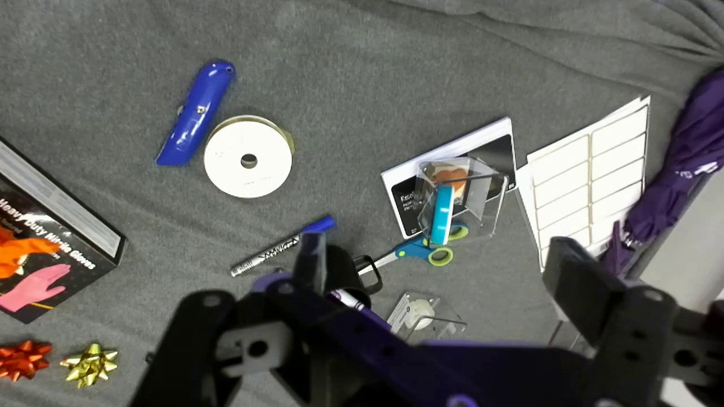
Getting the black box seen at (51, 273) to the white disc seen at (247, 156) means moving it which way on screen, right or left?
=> right
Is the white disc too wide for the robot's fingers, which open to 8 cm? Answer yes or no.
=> yes
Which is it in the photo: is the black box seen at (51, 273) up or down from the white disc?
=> down
